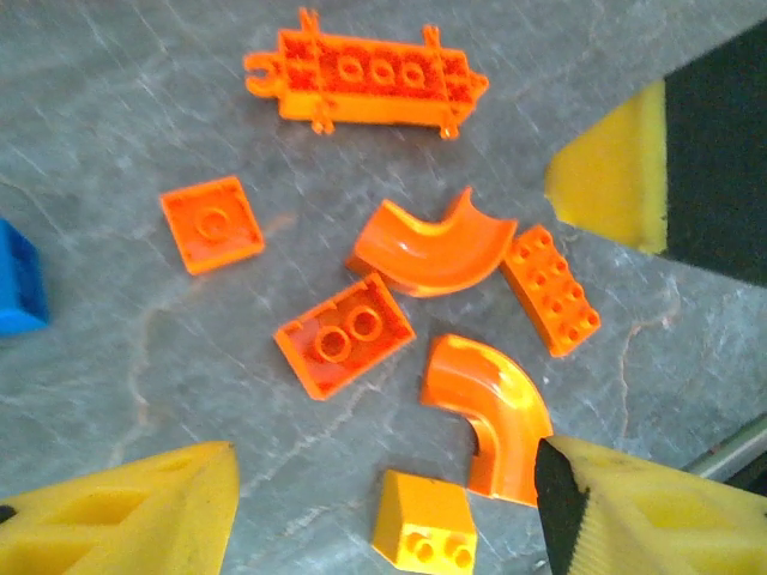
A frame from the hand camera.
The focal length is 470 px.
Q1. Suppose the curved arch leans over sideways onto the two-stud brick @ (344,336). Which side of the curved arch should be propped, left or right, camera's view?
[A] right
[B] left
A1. [B] left

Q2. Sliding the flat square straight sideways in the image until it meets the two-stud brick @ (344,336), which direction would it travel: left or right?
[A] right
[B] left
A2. [A] right

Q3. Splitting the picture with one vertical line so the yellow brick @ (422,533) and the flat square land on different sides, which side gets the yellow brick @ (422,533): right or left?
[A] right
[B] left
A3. [A] right

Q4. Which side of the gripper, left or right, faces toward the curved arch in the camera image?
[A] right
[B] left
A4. [A] right

